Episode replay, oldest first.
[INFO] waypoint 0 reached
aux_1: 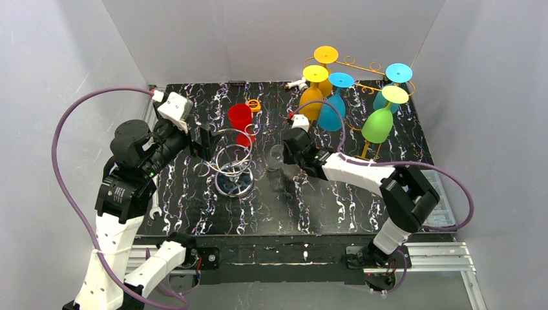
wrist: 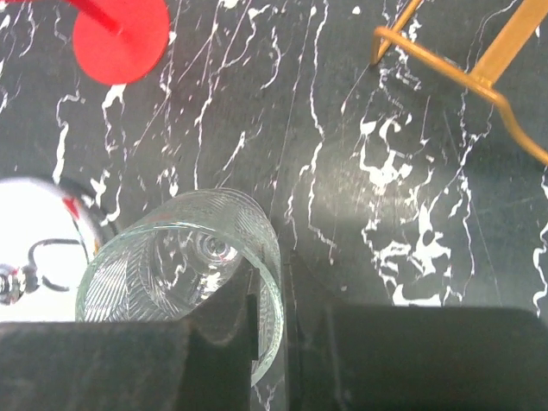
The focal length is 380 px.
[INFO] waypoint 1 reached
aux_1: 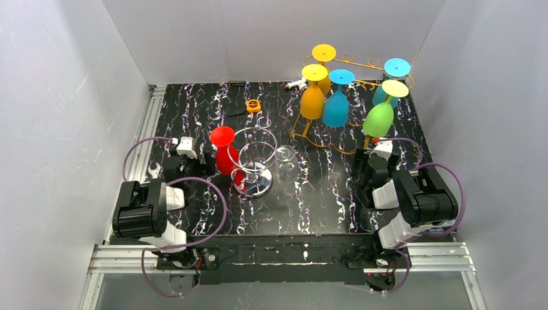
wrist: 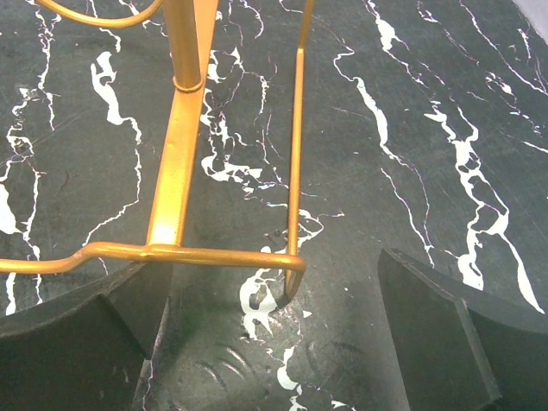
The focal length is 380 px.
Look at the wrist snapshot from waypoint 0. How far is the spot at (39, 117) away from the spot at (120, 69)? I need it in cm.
7.4 centimetres
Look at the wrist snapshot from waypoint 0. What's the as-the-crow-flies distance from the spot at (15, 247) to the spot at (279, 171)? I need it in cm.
20.5 centimetres
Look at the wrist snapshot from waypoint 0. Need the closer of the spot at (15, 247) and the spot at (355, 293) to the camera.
The spot at (355, 293)
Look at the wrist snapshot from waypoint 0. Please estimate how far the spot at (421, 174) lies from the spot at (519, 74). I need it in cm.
7.8 centimetres
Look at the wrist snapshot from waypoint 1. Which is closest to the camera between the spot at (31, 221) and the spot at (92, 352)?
The spot at (92, 352)
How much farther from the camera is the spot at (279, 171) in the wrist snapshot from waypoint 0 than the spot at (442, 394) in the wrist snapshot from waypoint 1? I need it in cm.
14.9 centimetres
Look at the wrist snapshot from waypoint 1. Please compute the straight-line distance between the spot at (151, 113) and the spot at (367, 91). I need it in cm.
12.7 centimetres
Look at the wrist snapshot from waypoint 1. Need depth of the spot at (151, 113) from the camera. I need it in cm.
20.5 centimetres
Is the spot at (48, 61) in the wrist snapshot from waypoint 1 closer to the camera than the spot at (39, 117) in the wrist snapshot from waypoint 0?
Yes
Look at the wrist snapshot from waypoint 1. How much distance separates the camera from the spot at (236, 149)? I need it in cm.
20.0 centimetres
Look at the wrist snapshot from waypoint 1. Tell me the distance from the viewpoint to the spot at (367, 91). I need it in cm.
22.5 centimetres
